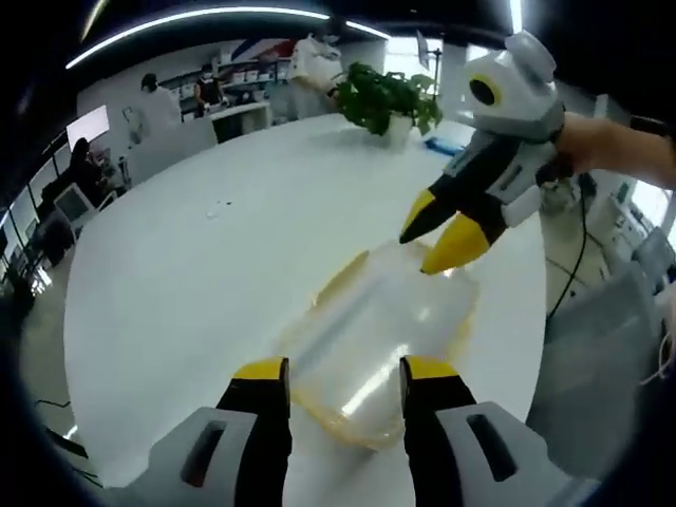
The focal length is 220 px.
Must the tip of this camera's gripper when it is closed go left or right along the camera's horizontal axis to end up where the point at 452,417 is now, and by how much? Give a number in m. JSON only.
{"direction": "right", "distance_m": 0.034}

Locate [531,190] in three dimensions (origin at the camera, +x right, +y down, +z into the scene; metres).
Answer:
(0.112, -0.038, 0.096)

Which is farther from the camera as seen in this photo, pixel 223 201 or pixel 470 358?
pixel 223 201

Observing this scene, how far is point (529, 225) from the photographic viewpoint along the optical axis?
38.8 cm

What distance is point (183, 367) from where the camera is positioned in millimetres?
176

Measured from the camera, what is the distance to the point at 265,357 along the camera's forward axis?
20.0 cm

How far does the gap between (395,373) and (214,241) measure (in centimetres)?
32.6

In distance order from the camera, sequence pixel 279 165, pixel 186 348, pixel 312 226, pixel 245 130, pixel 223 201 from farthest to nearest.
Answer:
pixel 245 130, pixel 279 165, pixel 223 201, pixel 312 226, pixel 186 348

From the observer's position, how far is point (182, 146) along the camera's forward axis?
0.691 meters

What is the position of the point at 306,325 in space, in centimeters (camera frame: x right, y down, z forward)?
(-4.1, 7.7, 22.9)

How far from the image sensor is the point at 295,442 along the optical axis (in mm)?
139

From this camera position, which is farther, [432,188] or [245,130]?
[245,130]

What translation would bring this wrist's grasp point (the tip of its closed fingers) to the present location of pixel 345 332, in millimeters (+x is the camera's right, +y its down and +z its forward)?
(3, 32, 101)

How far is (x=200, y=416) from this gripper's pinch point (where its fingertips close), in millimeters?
89

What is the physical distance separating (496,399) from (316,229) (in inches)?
13.32

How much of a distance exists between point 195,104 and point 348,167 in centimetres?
394.5

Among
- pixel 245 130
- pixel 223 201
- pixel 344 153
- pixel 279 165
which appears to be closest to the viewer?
pixel 223 201

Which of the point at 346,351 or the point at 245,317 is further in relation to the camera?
the point at 245,317

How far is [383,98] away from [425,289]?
0.576 m

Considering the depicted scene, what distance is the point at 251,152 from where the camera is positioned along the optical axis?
0.654 m

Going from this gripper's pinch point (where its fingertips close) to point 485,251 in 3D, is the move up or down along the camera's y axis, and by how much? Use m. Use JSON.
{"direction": "up", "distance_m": 0.052}

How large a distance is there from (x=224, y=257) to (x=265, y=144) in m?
0.593

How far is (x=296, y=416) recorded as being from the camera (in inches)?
6.21

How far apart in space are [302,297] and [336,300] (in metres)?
0.040

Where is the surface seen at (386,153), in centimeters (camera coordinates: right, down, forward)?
(12.4, -30.2, 62.4)

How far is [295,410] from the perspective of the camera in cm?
16.2

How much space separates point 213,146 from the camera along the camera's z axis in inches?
32.04
